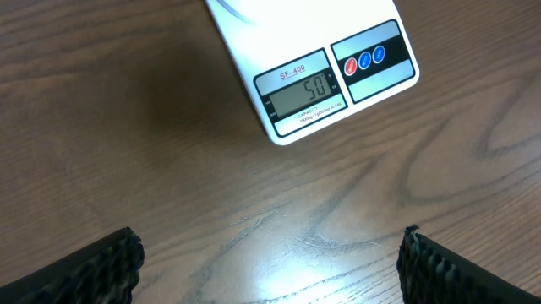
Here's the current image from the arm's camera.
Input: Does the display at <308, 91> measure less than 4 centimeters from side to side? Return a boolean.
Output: true
